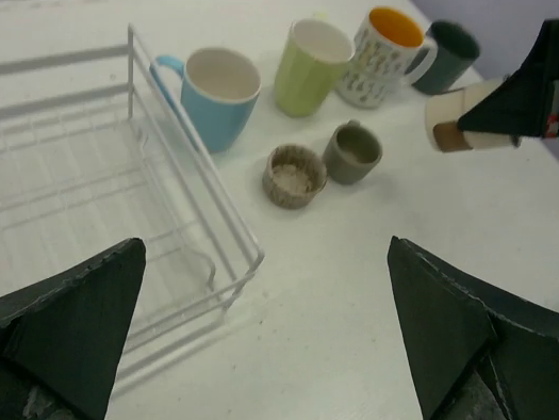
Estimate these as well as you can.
Lining my fingers up with the rack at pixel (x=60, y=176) takes a sideways move of 22.5 centimetres left.
Lining my fingers up with the small grey-brown ceramic cup at pixel (x=350, y=168) takes a sideways move of 8.9 centimetres right.
Lining my fingers up with the light blue cup at pixel (x=220, y=80) takes a sideways move of 6.2 centimetres left.
The axial distance from the jaws to the light blue cup at pixel (x=220, y=80) is 32.6 centimetres.
